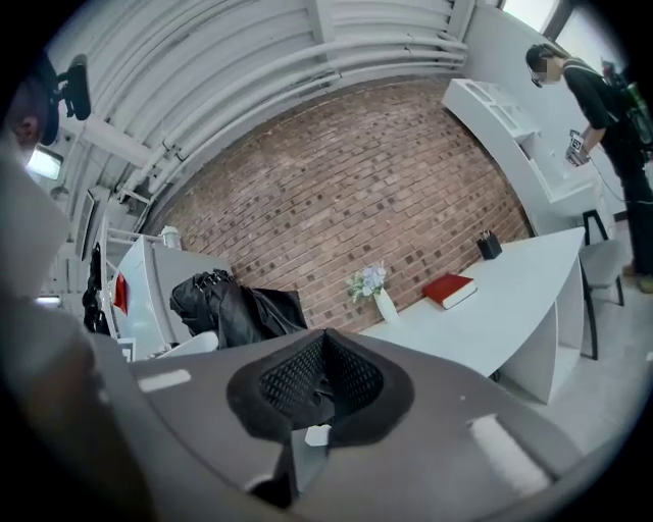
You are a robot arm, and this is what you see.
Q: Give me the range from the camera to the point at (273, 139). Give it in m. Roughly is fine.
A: 1.05 meters.
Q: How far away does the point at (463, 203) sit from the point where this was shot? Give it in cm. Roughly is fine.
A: 82 centimeters.
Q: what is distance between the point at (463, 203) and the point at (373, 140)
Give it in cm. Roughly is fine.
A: 77 centimeters.
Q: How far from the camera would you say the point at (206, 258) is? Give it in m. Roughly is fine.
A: 0.73 meters.
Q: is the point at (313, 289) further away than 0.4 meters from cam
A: Yes.
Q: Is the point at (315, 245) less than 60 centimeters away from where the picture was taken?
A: No.
